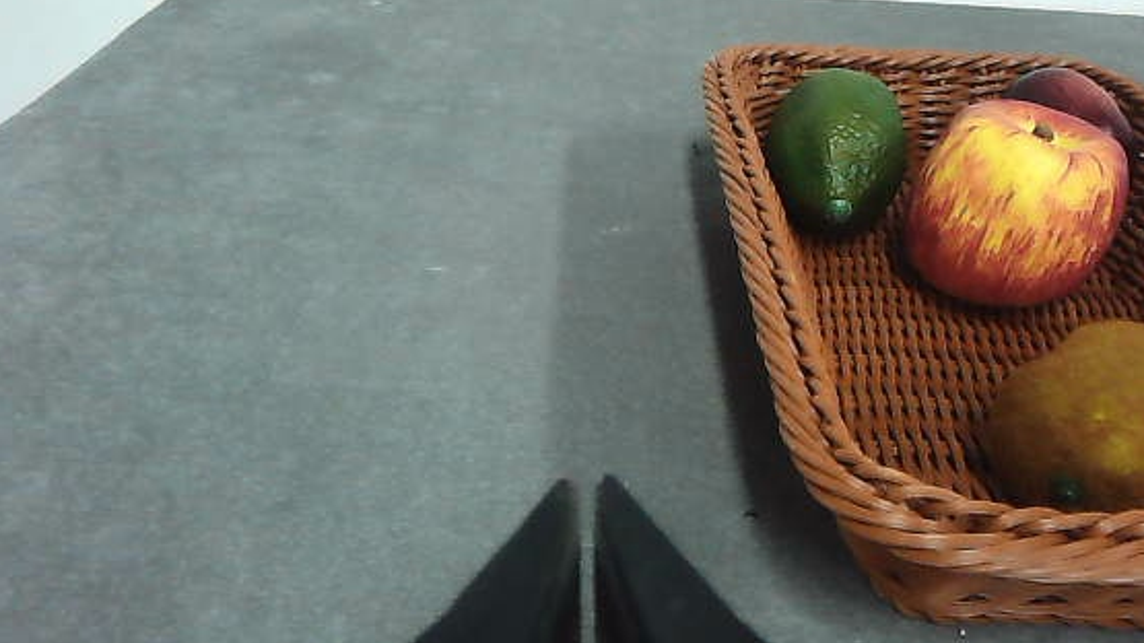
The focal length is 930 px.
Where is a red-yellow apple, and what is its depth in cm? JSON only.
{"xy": [1017, 196], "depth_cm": 31.1}
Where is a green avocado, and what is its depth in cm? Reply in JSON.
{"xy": [837, 147], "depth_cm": 35.8}
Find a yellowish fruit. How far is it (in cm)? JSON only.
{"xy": [1109, 413], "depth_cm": 24.0}
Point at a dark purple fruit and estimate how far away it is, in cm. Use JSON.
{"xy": [1072, 95], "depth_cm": 36.7}
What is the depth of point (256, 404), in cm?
29.8
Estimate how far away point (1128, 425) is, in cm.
23.8
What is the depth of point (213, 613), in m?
0.23
